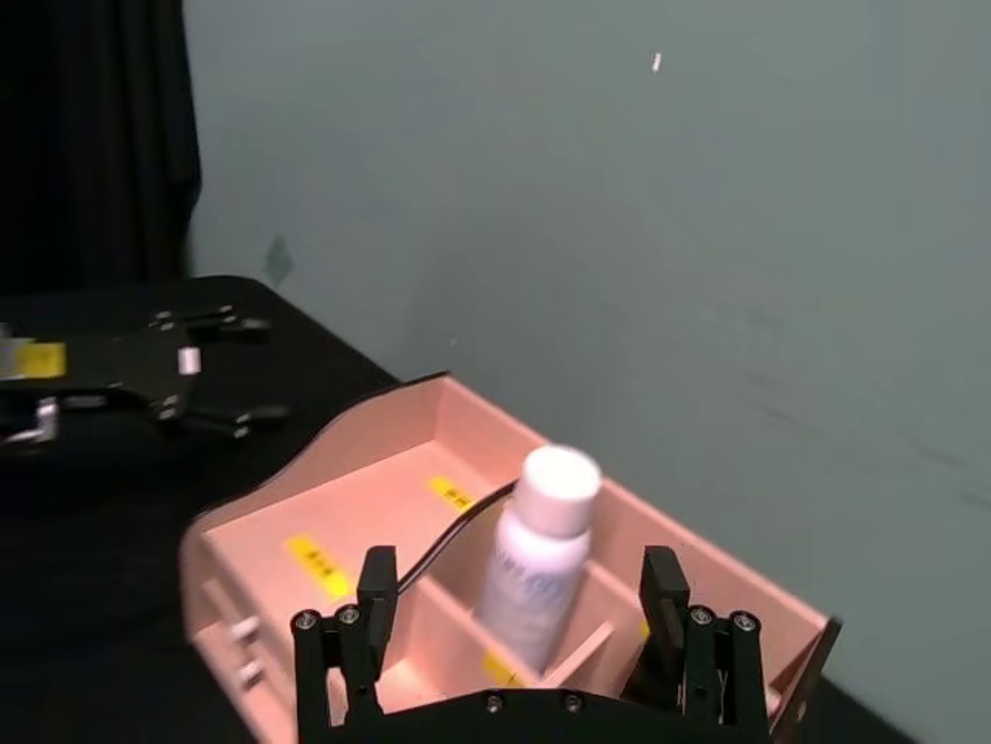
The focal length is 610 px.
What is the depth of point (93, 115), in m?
0.825
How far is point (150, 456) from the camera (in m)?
0.497
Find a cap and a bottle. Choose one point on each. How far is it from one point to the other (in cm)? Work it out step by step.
Cap: at (559, 484), depth ≈ 25.6 cm
Bottle: at (538, 557), depth ≈ 26.1 cm
Gap across the image ≈ 3.3 cm
Depth gap = 26.1 - 25.6 = 0.5 cm
Straight-line distance = sqrt(gap across the image^2 + depth gap^2) = sqrt(3.3^2 + 0.5^2) = 3.3 cm
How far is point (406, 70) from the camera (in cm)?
59.1
